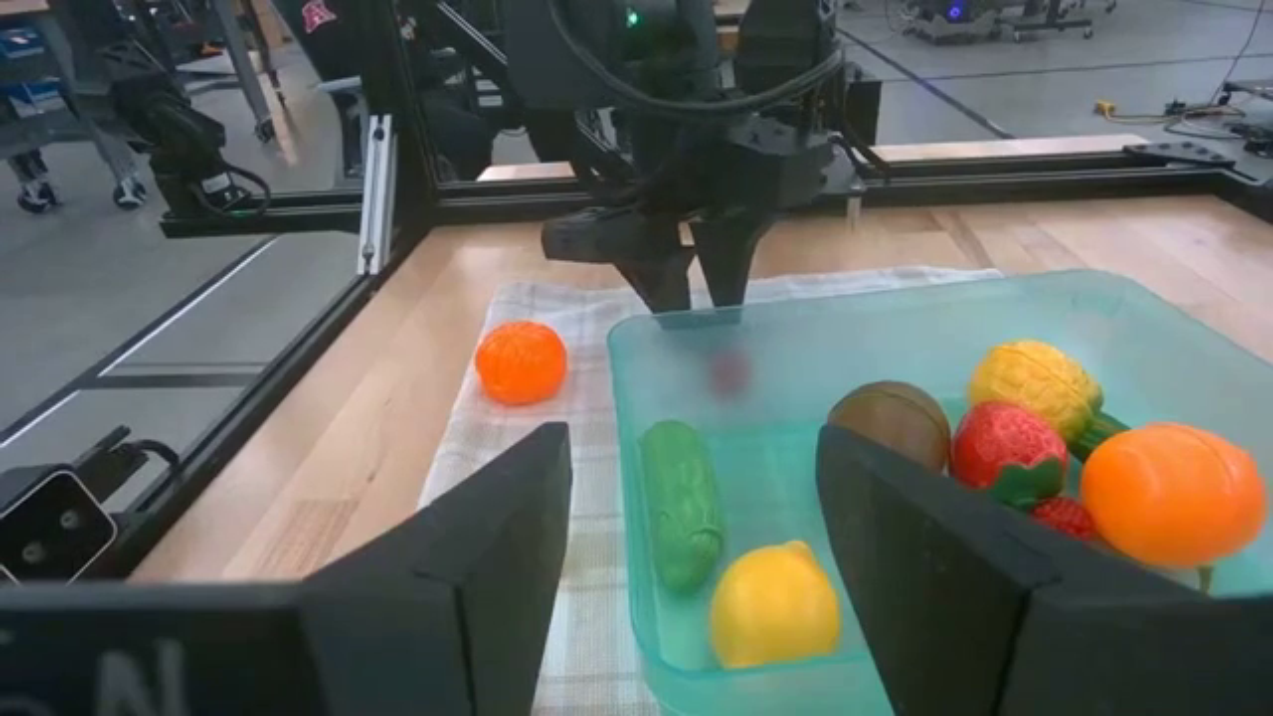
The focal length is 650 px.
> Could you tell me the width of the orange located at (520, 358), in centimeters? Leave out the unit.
5.1
